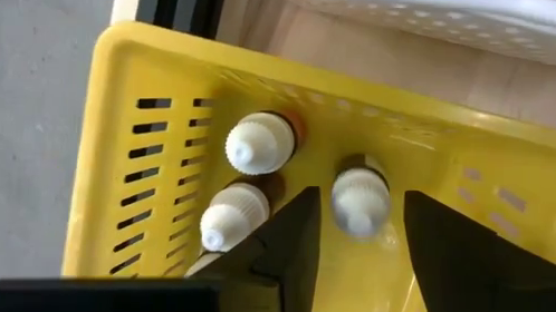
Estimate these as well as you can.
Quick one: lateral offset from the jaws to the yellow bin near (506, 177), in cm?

About 3.8 cm right, I think.

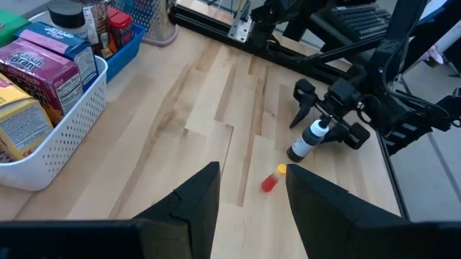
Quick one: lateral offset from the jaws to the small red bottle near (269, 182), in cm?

About 4.8 cm right, I think.

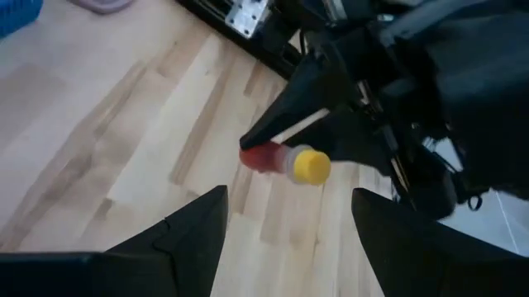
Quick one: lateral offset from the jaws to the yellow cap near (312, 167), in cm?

About 1.1 cm right, I think.

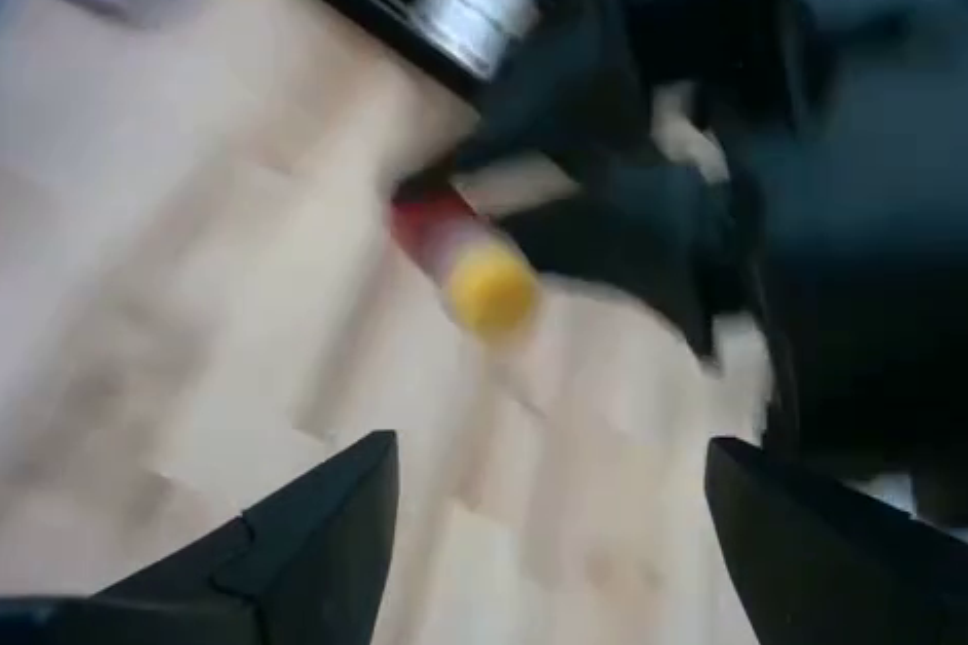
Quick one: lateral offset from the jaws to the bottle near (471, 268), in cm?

About 1.4 cm left, I think.

